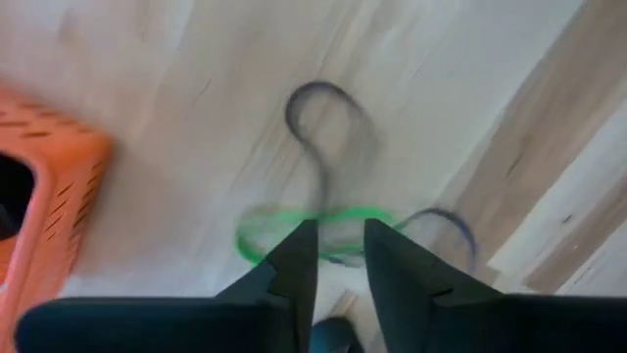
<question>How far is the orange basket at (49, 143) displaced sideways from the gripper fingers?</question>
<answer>About 9.5 cm left.</answer>
